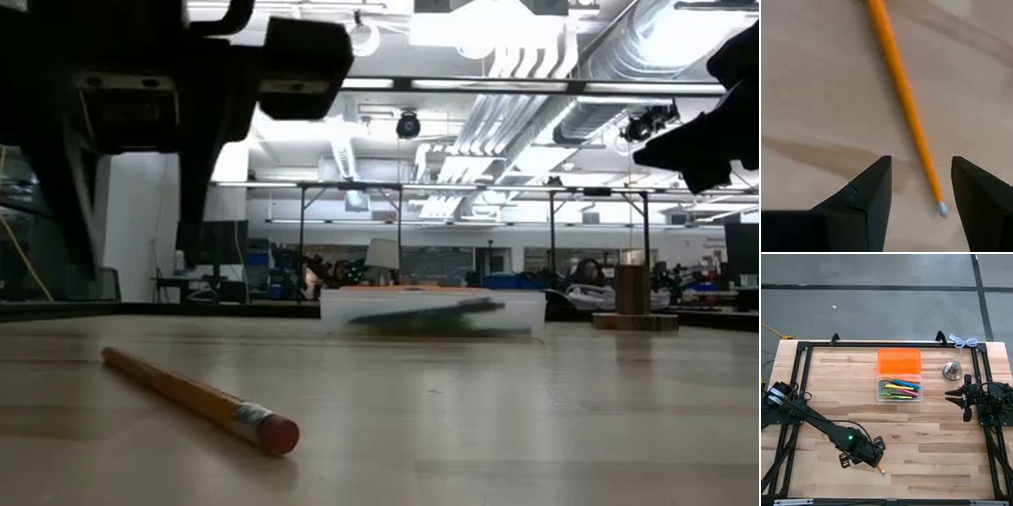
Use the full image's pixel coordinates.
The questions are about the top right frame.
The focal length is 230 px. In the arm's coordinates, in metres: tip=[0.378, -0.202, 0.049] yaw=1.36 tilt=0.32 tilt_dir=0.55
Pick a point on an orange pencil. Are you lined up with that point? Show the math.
Orange pencil: pixel (903, 98)
Going straight down, the gripper lands at: (903, 120)
Offset right in the picture ≈ 0.000 m
Offset up in the picture ≈ 0.016 m
Picture right, in the arm's axes = (cos(yaw), sin(yaw)) = (cos(1.36), sin(1.36)) = (0.209, 0.978)
Picture up, in the arm's axes = (-sin(yaw), cos(yaw)) = (-0.978, 0.209)
Move = offset right · picture right + offset up · picture up = 0.000 · (0.209, 0.978) + 0.016 · (-0.978, 0.209) = (-0.016, 0.003) m
Goal = tip + move = (0.378, -0.202) + (-0.016, 0.003) = (0.362, -0.199) m
Distance to move = √((-0.016)² + 0.003²) = 0.016 m
Lined up (within 0.02 m)? 0.016 < 0.02, so yes
